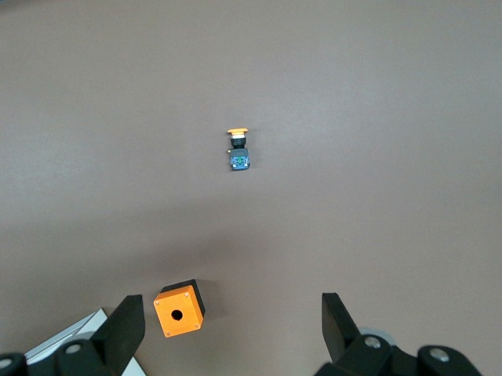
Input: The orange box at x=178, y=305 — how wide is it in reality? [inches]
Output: My estimate is 3.4 in.
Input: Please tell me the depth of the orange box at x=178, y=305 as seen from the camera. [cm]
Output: I'd say 57.2 cm.
